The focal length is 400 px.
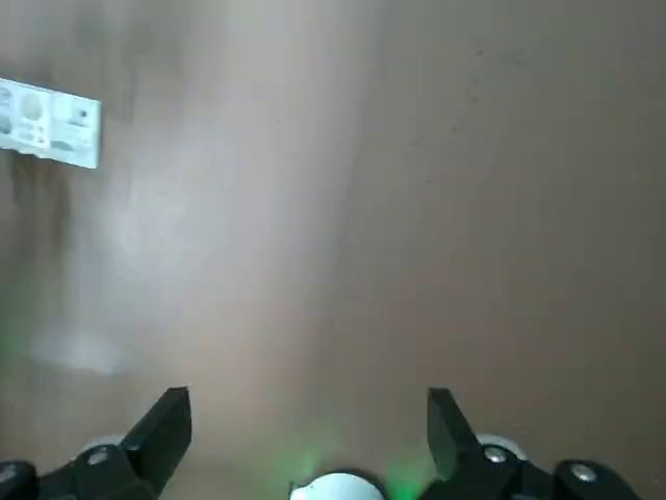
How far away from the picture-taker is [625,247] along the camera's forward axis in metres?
0.541

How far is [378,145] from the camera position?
550 millimetres

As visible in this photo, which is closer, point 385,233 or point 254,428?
point 385,233

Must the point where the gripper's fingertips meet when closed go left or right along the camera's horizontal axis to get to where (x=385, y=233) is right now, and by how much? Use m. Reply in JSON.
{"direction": "right", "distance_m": 0.082}

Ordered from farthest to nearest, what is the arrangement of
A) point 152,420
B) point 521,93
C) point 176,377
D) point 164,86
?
point 176,377 > point 164,86 > point 521,93 > point 152,420

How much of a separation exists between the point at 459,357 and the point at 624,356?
232 mm

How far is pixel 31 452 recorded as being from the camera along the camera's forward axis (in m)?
0.760

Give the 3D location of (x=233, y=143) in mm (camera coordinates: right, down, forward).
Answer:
(-144, -155, 574)

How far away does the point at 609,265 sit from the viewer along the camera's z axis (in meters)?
0.549

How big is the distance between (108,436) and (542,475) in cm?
83.5

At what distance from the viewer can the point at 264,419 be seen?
68.0 cm

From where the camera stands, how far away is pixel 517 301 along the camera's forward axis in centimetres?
57.7

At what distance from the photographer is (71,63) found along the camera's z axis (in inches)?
22.58

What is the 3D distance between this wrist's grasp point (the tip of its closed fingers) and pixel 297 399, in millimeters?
543

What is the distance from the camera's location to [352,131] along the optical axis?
0.550 m

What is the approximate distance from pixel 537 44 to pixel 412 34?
154 millimetres

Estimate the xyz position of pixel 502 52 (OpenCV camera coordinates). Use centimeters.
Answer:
(21.1, -25.1, 50.4)

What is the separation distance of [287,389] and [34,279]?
46.0cm

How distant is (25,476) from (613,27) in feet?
2.131

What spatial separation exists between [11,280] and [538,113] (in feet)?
2.796

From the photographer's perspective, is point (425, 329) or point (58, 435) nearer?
point (425, 329)

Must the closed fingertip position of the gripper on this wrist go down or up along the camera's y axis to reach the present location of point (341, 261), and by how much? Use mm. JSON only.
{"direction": "up", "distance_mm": 40}

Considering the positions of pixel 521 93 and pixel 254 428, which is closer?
pixel 521 93

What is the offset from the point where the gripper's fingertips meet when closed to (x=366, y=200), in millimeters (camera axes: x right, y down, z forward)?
(54, -127, 414)

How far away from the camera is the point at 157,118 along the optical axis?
0.578 metres

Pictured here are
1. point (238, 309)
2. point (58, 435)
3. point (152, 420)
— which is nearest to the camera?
point (152, 420)

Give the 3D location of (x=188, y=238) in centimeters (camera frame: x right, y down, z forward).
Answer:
(-22.3, -2.1, 61.7)
